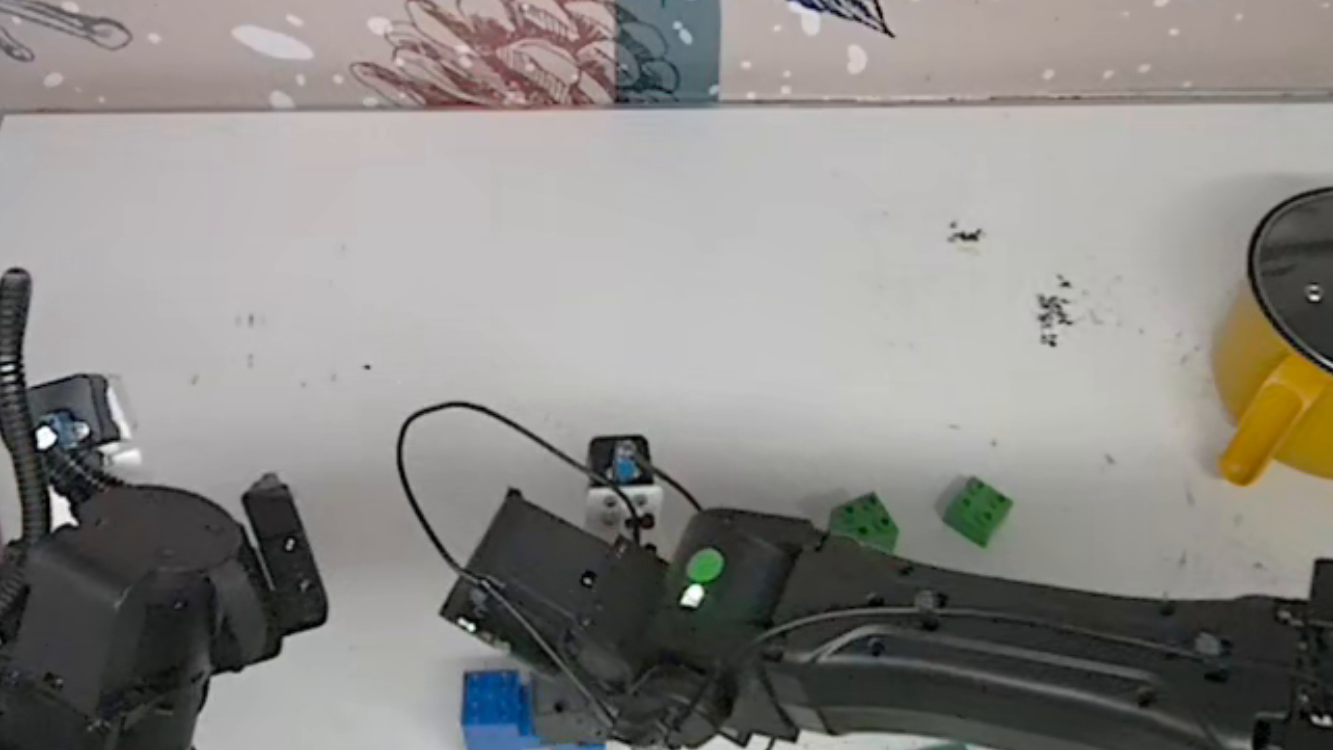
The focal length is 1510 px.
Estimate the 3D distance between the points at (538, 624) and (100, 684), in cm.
18.4
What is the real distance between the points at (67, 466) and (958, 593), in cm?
34.4
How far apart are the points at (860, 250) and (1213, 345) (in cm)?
25.8
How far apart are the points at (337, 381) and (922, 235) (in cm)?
45.2
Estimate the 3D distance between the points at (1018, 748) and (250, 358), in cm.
69.5
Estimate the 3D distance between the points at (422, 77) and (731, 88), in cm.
25.7
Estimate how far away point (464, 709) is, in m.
0.83
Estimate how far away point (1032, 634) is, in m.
0.52
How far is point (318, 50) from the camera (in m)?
1.23
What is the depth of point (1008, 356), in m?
1.09
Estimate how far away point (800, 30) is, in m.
1.23
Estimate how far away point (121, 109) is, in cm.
127.0
